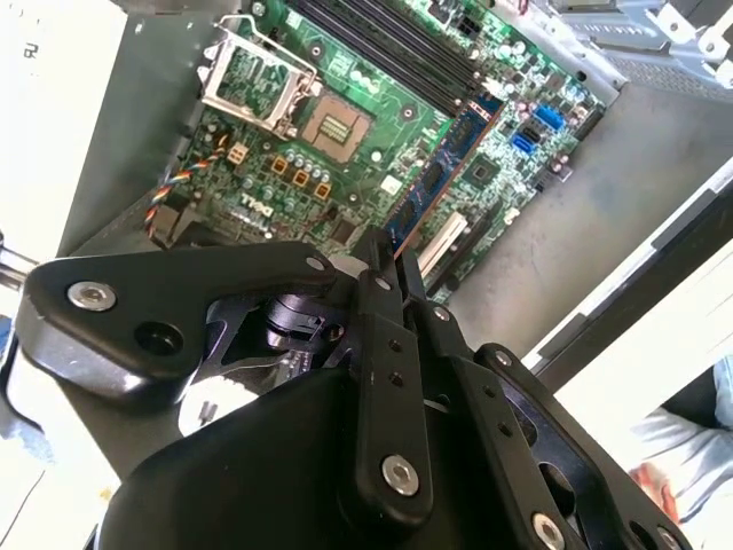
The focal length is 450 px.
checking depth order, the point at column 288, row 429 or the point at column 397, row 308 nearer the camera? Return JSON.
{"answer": "point at column 288, row 429"}
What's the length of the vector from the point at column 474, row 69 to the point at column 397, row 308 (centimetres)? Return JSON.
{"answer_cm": 24.6}
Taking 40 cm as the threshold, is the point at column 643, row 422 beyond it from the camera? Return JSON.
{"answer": true}
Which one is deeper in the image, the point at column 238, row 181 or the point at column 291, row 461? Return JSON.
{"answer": "point at column 238, row 181"}
